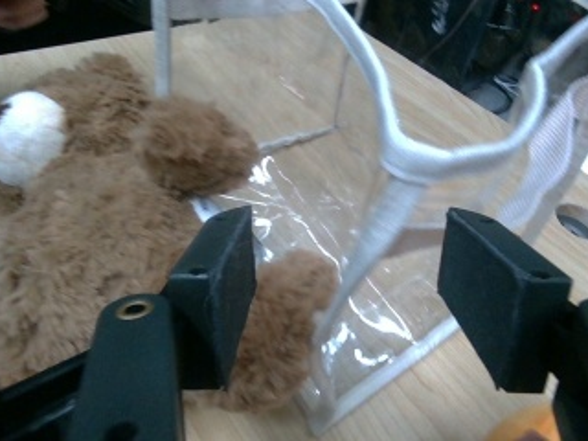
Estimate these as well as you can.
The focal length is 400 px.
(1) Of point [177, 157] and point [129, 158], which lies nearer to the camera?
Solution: point [177, 157]
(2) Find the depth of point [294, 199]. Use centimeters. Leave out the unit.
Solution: 37.3
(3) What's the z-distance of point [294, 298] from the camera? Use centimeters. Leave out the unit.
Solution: 20.0
